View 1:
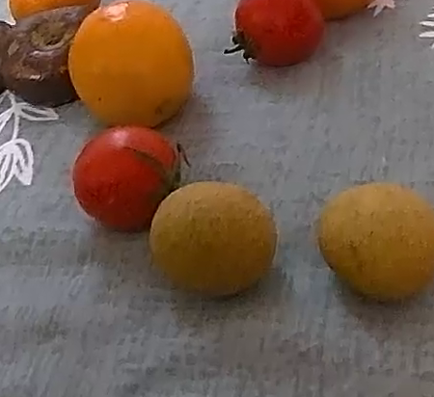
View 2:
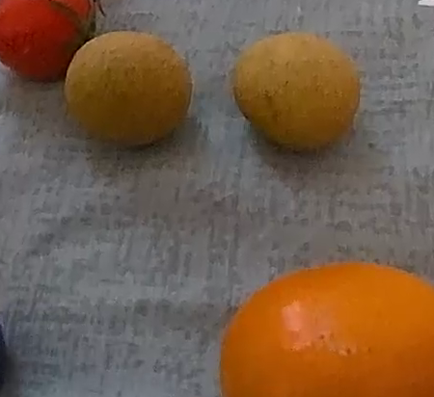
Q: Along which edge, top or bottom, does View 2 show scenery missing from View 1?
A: bottom
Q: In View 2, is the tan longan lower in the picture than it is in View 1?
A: no
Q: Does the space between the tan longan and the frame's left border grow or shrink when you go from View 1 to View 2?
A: shrink
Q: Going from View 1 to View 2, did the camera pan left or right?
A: right
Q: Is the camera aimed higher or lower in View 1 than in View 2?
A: higher
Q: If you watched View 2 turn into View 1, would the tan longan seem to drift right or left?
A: right
